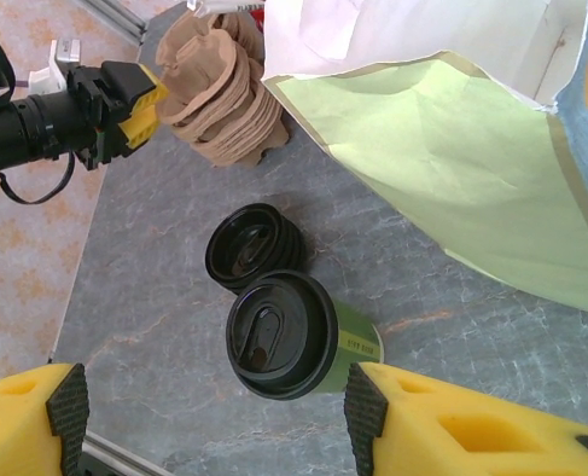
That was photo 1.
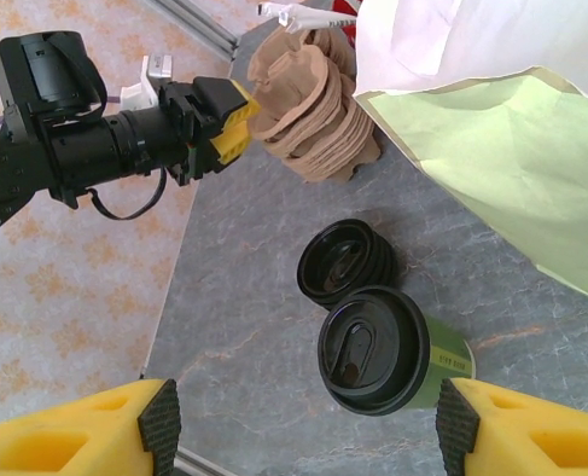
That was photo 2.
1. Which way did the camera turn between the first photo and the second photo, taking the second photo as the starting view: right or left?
Right
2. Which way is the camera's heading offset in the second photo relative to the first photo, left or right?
Left
